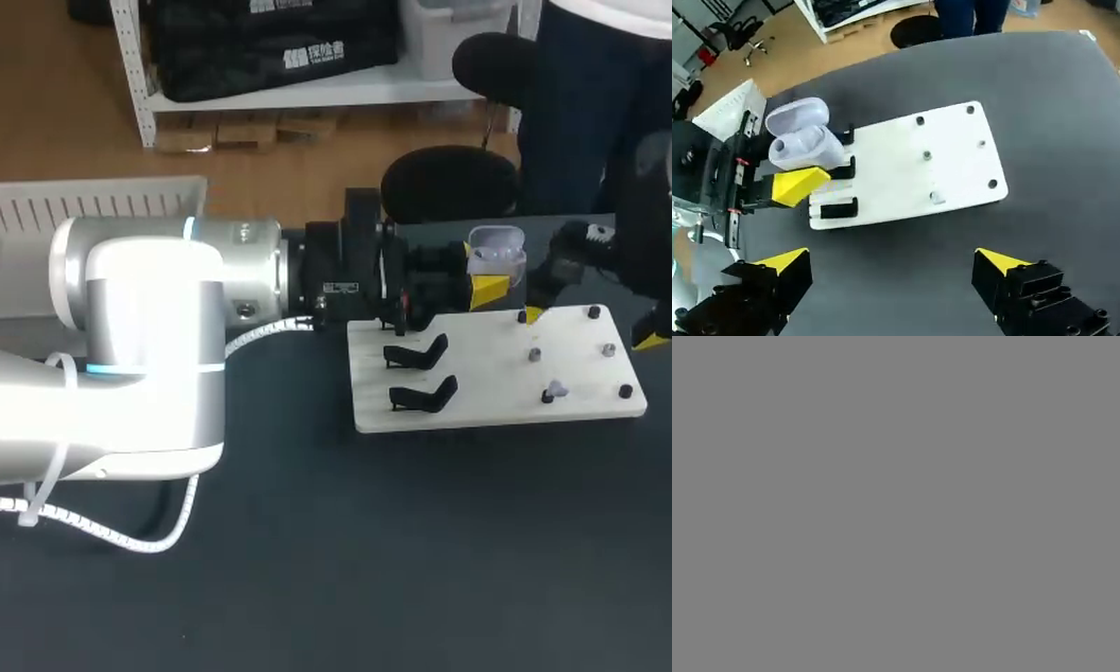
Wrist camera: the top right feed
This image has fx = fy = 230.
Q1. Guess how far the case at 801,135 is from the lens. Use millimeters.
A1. approx. 139 millimeters

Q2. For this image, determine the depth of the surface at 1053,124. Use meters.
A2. approx. 0.29 meters

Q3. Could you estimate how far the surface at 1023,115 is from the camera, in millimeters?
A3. approx. 309 millimeters

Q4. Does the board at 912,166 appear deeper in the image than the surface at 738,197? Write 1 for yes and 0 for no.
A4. 1

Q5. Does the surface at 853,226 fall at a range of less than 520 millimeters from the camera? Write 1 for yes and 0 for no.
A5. 1

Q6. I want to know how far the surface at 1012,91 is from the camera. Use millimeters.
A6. approx. 328 millimeters

